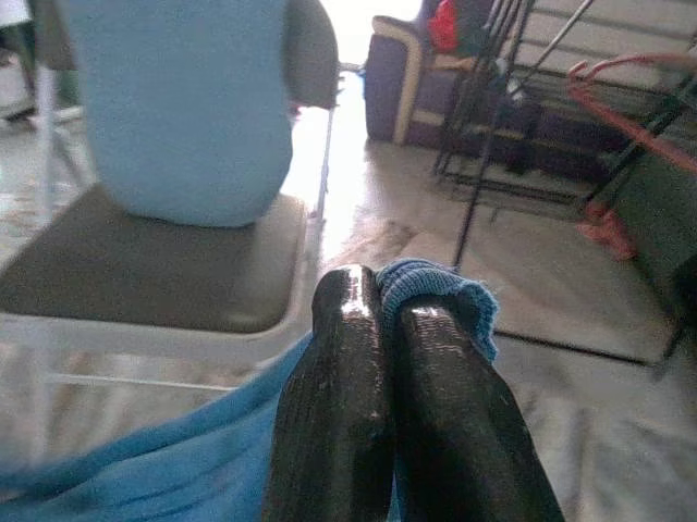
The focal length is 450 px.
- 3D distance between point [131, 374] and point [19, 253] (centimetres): 40
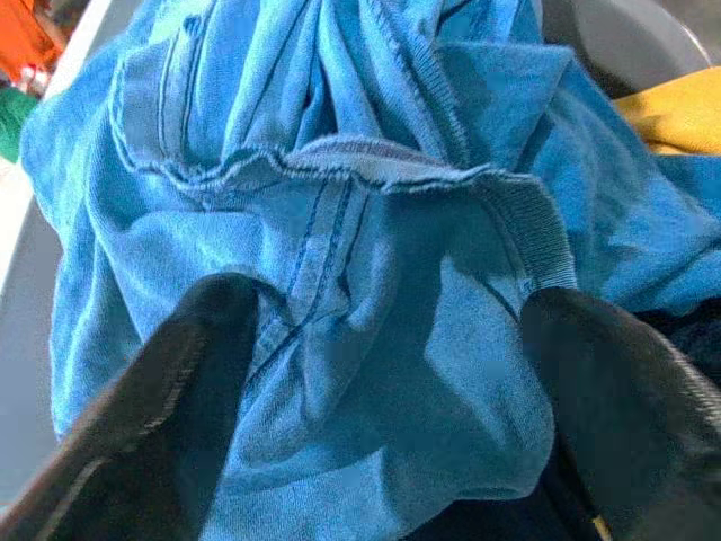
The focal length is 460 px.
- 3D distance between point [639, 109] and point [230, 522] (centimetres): 24
